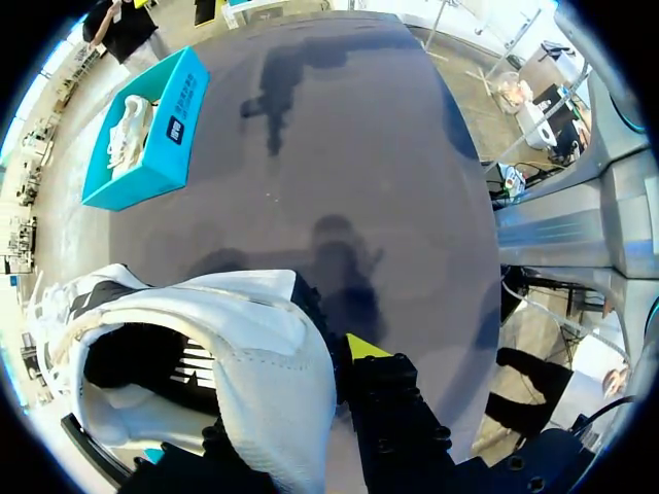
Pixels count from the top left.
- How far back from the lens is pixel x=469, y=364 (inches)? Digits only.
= 13.9
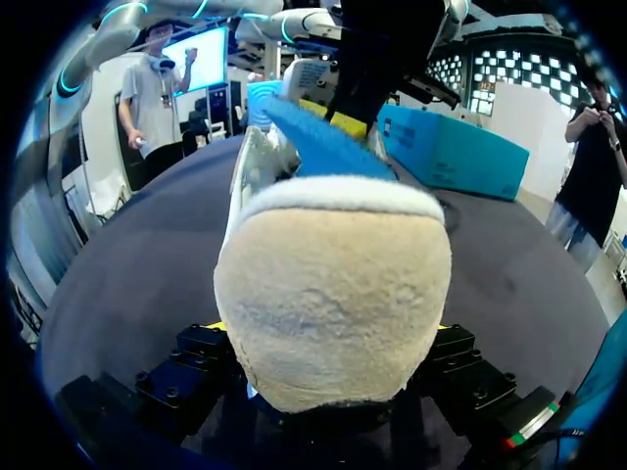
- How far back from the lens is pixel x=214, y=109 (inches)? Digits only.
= 131.8
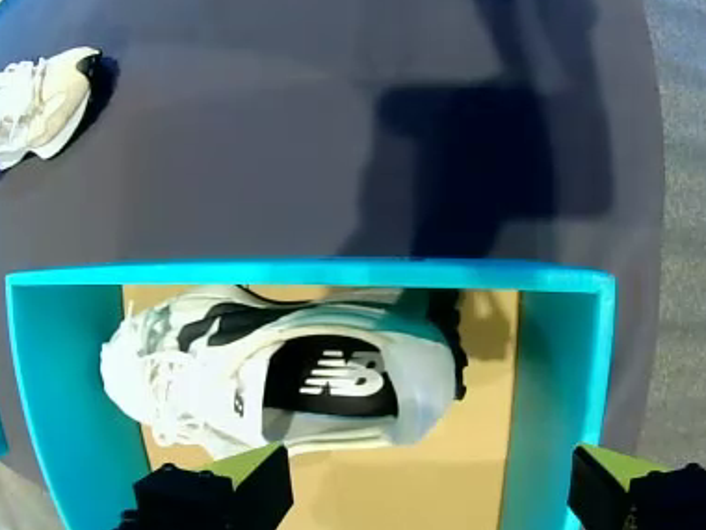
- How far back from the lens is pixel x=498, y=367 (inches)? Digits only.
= 10.6
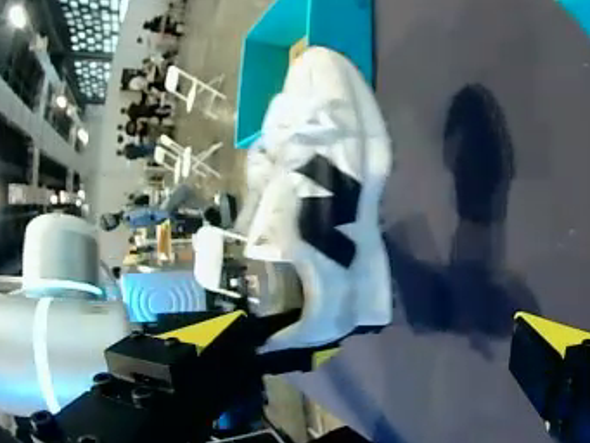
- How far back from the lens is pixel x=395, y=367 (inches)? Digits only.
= 23.2
